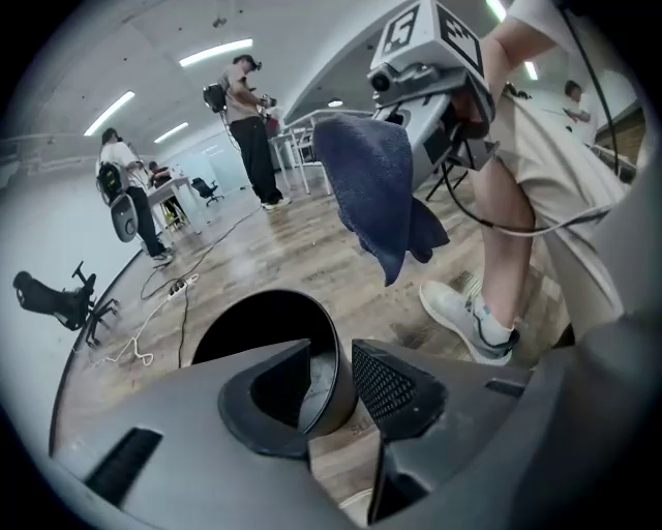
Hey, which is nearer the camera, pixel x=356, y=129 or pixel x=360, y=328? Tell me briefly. Of pixel x=356, y=129 and pixel x=360, y=328, the shallower in depth is pixel x=356, y=129.
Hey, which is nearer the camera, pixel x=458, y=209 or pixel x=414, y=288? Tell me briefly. Of pixel x=458, y=209 and pixel x=414, y=288, the shallower in depth is pixel x=414, y=288.
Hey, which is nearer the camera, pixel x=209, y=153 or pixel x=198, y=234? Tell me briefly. Of pixel x=209, y=153 and pixel x=198, y=234, the shallower in depth is pixel x=198, y=234.
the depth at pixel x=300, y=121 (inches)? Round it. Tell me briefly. From where the picture was taken, pixel x=300, y=121 is about 43 inches away.
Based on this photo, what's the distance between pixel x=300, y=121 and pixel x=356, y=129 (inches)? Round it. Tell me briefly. The segment joining pixel x=300, y=121 and pixel x=356, y=129 has a length of 63 inches.
